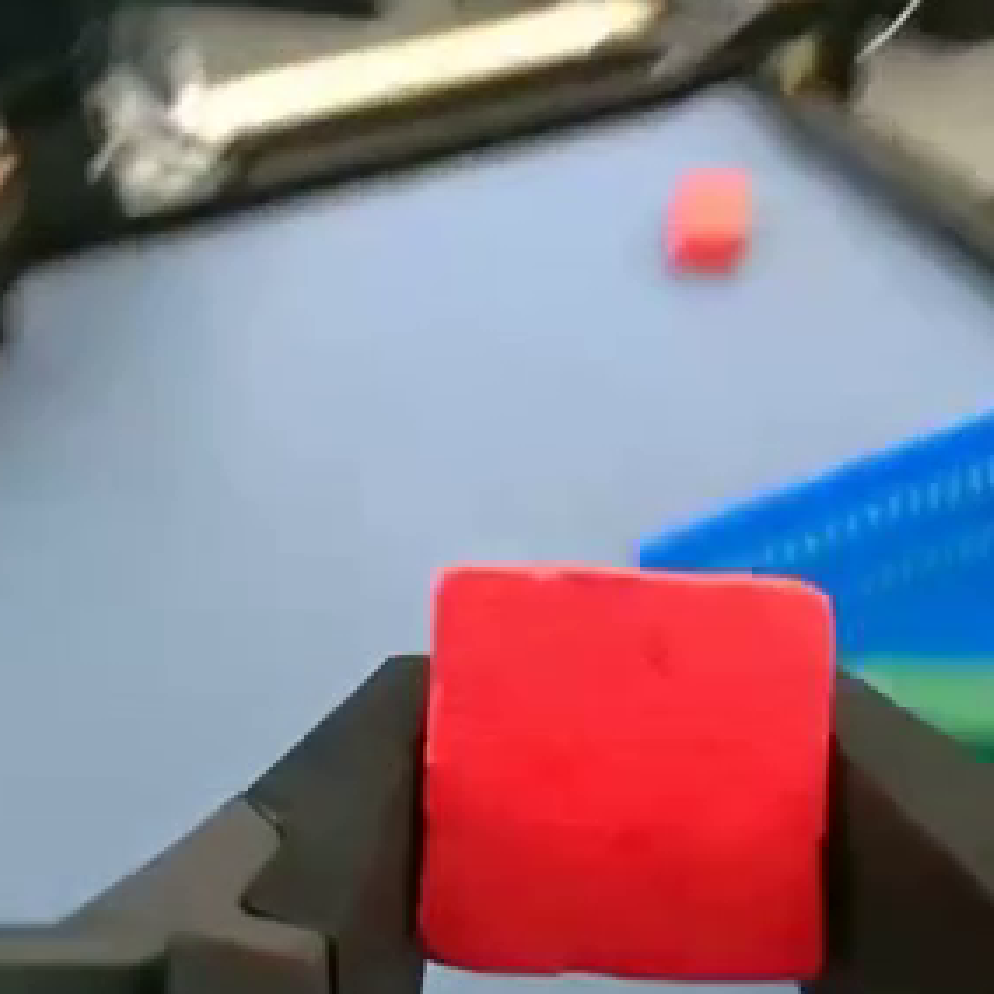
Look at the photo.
Q: need width of the red block at (631, 684)
Roughly is fine. Spell it out.
A: One inch
Q: Could you estimate how far the red block at (631, 684) is from the camera? Roughly is fine. Spell it out.
A: Three inches
